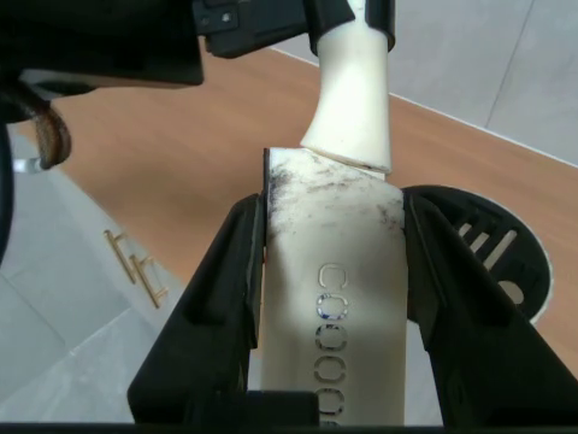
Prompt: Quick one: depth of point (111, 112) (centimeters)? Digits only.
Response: 80.3

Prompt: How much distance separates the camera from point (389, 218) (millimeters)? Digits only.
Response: 123

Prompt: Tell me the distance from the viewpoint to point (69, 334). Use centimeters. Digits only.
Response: 125.4

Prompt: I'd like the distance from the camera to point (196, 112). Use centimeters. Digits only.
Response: 78.8

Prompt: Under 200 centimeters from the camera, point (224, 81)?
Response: Yep.

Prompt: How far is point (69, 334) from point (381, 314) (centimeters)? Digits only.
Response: 138.4

